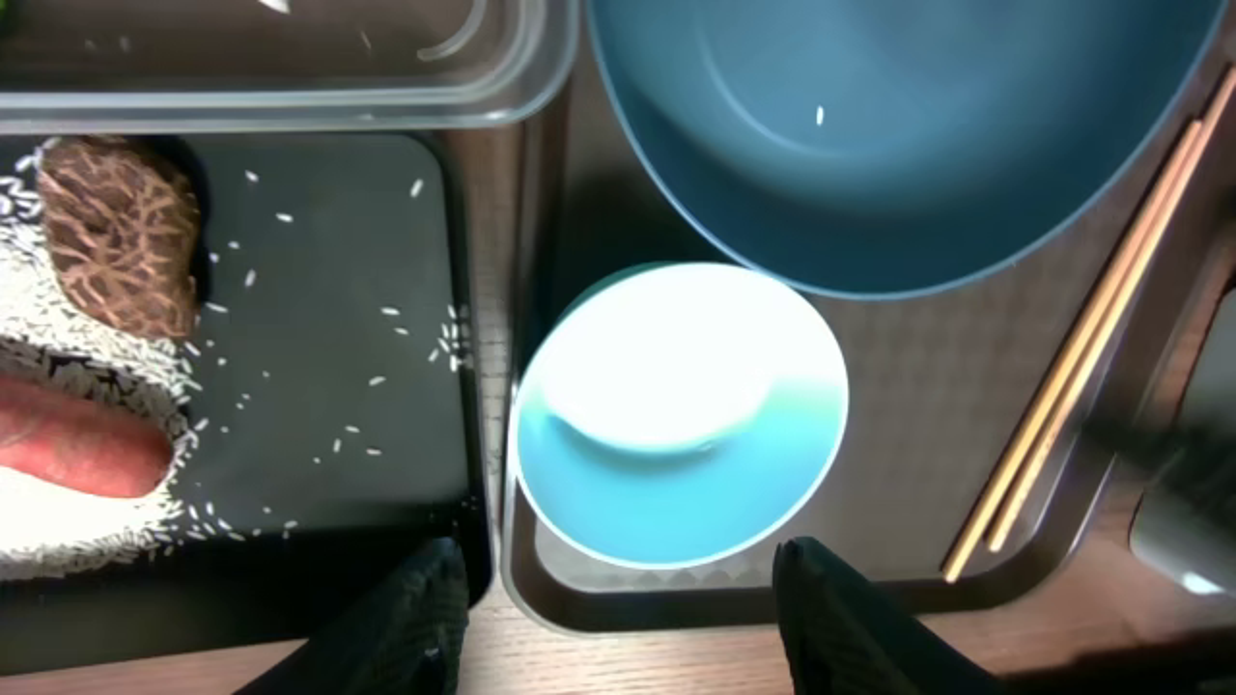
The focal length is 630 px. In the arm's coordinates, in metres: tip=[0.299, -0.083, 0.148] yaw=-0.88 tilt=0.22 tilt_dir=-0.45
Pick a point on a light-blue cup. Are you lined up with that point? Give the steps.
Light-blue cup: at (684, 394)
Going straight down, the gripper lands at: (551, 333)
Gap right in the picture ≈ 0.058 m
Gap up in the picture ≈ -0.047 m
Picture right, in the arm's axes = (cos(yaw), sin(yaw)) = (cos(-0.88), sin(-0.88)) = (0.637, -0.771)
Picture up, in the arm's axes = (-sin(yaw), cos(yaw)) = (0.771, 0.637)
Move = gap right × picture right + gap up × picture up = 0.058 × (0.637, -0.771) + (-0.047) × (0.771, 0.637) = (0.001, -0.075) m
Target = tip + move = (0.299, -0.083) + (0.001, -0.075) = (0.300, -0.158) m
Length of the move = √(0.001² + (-0.075)²) = 0.075 m
Lined up (within 0.02 m)? 0.075 ≥ 0.02, so no
